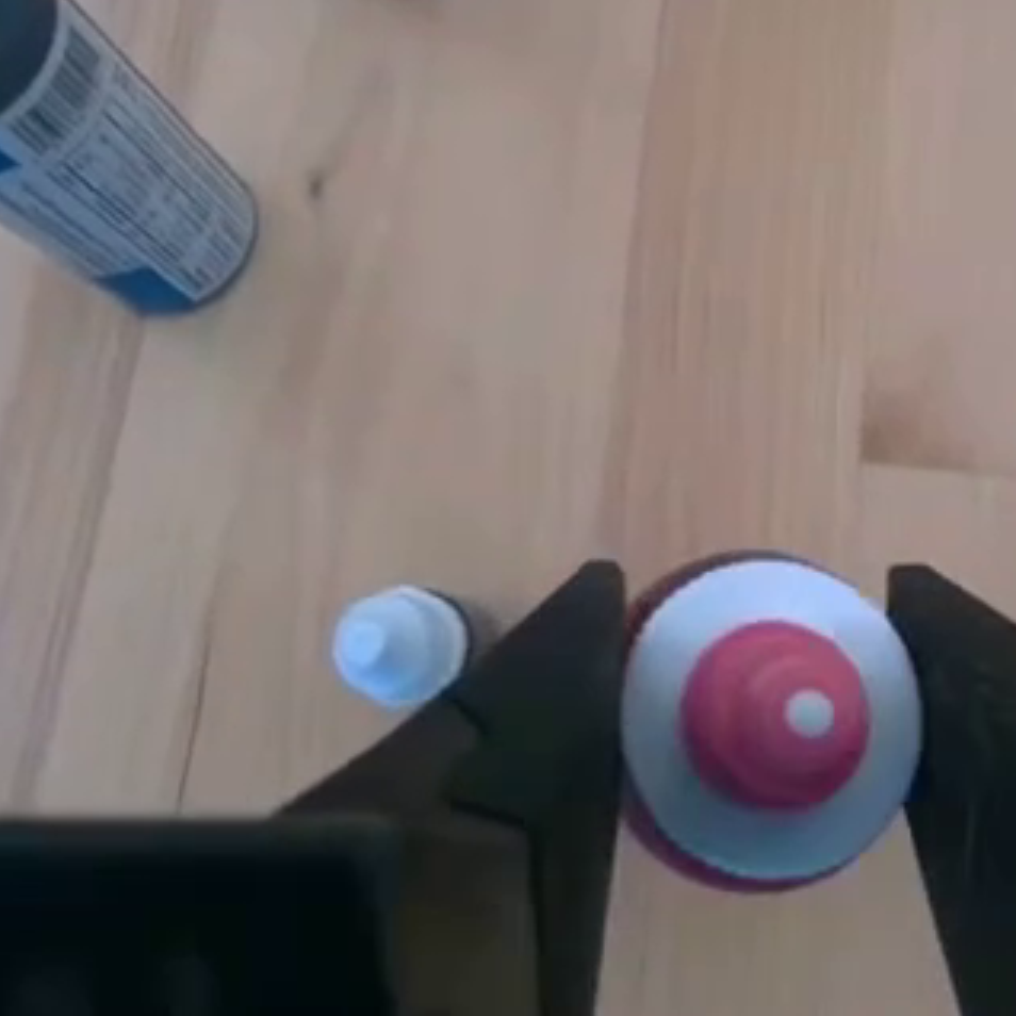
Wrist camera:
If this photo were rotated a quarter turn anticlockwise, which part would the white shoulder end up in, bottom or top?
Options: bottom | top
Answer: top
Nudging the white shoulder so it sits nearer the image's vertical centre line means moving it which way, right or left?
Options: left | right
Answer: left
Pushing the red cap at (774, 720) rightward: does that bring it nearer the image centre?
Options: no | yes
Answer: no
